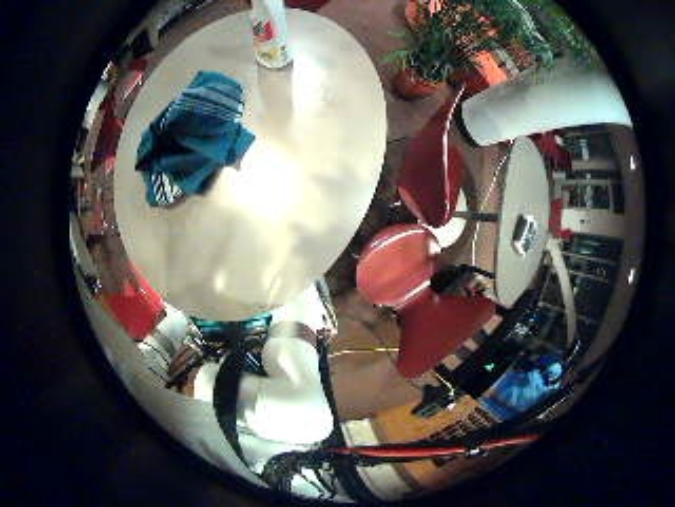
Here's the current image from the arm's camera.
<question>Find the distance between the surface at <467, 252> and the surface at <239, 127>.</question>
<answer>2.014 meters.</answer>
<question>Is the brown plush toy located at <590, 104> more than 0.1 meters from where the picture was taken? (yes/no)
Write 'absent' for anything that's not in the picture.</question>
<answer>absent</answer>
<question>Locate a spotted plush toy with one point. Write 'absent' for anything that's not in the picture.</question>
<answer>absent</answer>
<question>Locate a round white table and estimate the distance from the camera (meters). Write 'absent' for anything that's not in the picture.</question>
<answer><296, 191>, 0.283 meters</answer>
